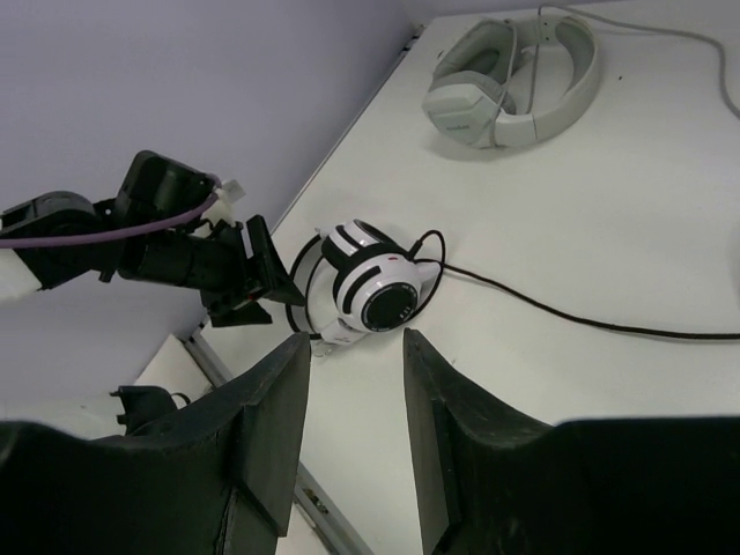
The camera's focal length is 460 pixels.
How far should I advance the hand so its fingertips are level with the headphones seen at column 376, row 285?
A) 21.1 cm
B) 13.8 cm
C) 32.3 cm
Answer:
A) 21.1 cm
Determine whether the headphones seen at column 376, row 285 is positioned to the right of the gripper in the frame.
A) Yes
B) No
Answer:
A) Yes
